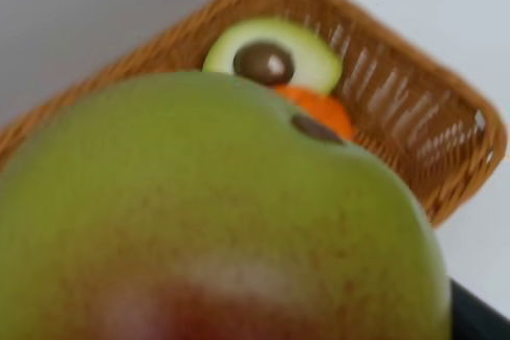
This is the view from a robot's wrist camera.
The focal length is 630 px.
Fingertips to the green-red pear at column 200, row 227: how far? 2.0 inches
